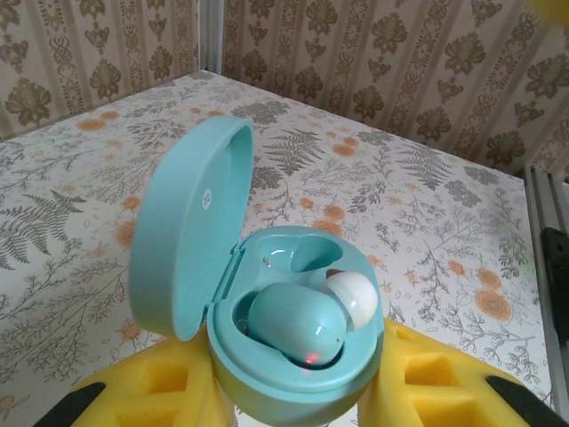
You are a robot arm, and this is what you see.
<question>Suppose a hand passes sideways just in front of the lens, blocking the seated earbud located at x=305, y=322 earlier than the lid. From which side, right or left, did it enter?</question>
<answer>right</answer>
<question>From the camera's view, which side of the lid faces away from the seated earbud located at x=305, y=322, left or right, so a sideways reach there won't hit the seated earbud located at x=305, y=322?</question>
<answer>left</answer>
